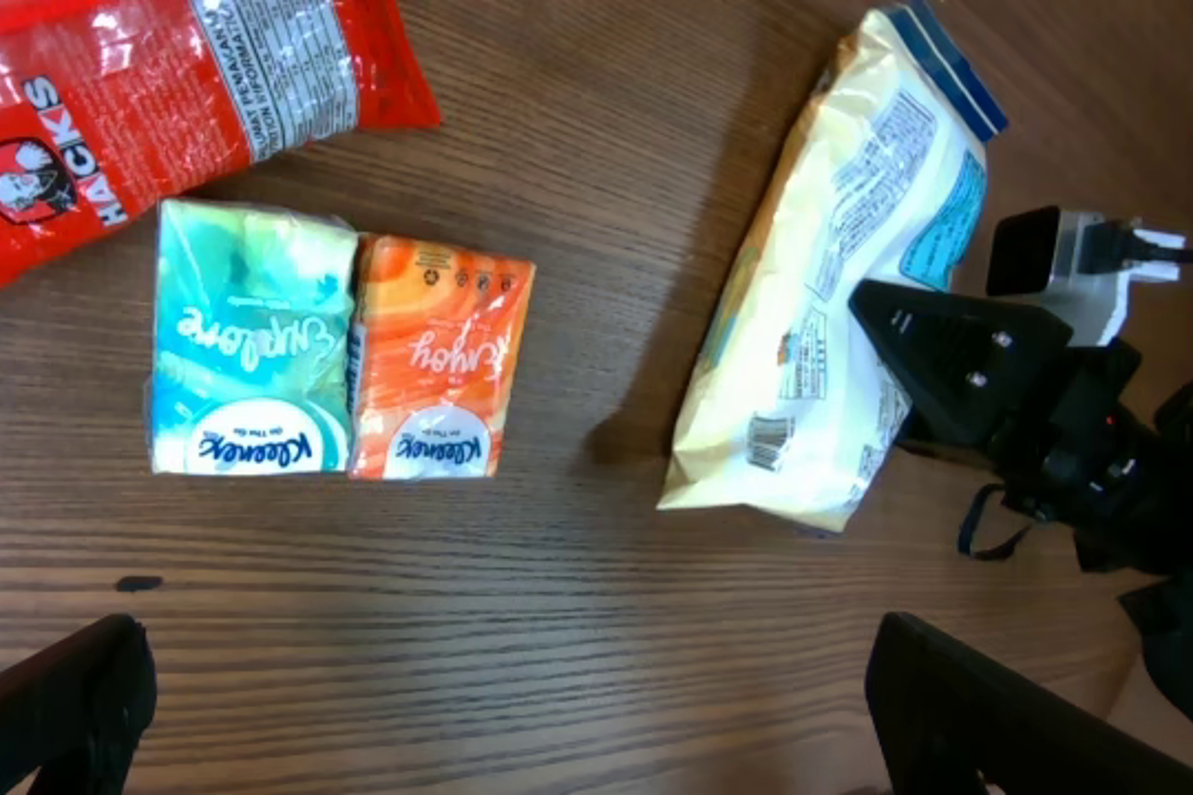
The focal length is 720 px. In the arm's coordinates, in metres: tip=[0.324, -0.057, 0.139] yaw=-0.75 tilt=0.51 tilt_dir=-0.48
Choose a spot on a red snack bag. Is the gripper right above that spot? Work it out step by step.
Red snack bag: at (16, 118)
Going straight down, the gripper lands at: (300, 395)
Error right in the picture: about -0.054 m
Error up in the picture: about 0.070 m
Picture right, in the arm's axes = (cos(yaw), sin(yaw)) = (cos(-0.75), sin(-0.75)) = (0.732, -0.682)
Picture up, in the arm's axes = (-sin(yaw), cos(yaw)) = (0.682, 0.732)
Move = error right * picture right + error up * picture up = -0.054 * (0.732, -0.682) + 0.070 * (0.682, 0.732) = (0.008, 0.088) m
New position = tip + move = (0.324, -0.057) + (0.008, 0.088) = (0.332, 0.031) m
Distance to move = sqrt(0.008^2 + 0.088^2) = 0.088 m
Lined up (within 0.02 m)? 0.088 >= 0.02, so no
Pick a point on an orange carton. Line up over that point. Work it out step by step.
Orange carton: at (445, 297)
Going straight down, the gripper lands at: (300, 395)
Error right in the picture: about 0.045 m
Error up in the picture: about 0.023 m
Picture right, in the arm's axes = (cos(yaw), sin(yaw)) = (cos(-0.75), sin(-0.75)) = (0.732, -0.682)
Picture up, in the arm's axes = (-sin(yaw), cos(yaw)) = (0.682, 0.732)
Move = error right * picture right + error up * picture up = 0.045 * (0.732, -0.682) + 0.023 * (0.682, 0.732) = (0.049, -0.014) m
New position = tip + move = (0.324, -0.057) + (0.049, -0.014) = (0.373, -0.071) m
Distance to move = sqrt(0.049^2 + (-0.014)^2) = 0.051 m
Lined up before the move (within 0.02 m)? 0.051 >= 0.02, so no
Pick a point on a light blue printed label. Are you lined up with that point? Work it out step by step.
Light blue printed label: at (940, 246)
Going straight down, the gripper lands at: (300, 395)
Error right in the picture: about 0.285 m
Error up in the picture: about 0.028 m
Picture right, in the arm's axes = (cos(yaw), sin(yaw)) = (cos(-0.75), sin(-0.75)) = (0.732, -0.682)
Picture up, in the arm's axes = (-sin(yaw), cos(yaw)) = (0.682, 0.732)
Move = error right * picture right + error up * picture up = 0.285 * (0.732, -0.682) + 0.028 * (0.682, 0.732) = (0.228, -0.174) m
New position = tip + move = (0.324, -0.057) + (0.228, -0.174) = (0.552, -0.231) m
Distance to move = sqrt(0.228^2 + (-0.174)^2) = 0.287 m
Lined up (within 0.02 m)? 0.287 >= 0.02, so no
